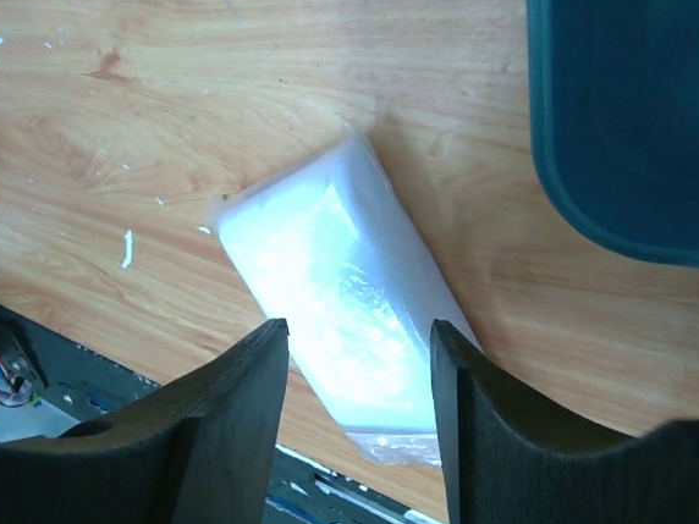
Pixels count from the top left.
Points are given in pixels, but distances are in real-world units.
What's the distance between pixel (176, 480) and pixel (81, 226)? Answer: approx 25.7 cm
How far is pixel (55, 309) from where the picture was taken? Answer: Estimated at 38.3 cm.
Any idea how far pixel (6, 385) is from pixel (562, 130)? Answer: Approximately 59.8 cm.
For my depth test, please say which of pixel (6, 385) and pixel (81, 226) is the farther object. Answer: Farther: pixel (6, 385)
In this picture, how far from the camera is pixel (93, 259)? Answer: It's roughly 30.3 cm from the lens.
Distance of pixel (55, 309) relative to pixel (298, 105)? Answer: It's about 30.5 cm.
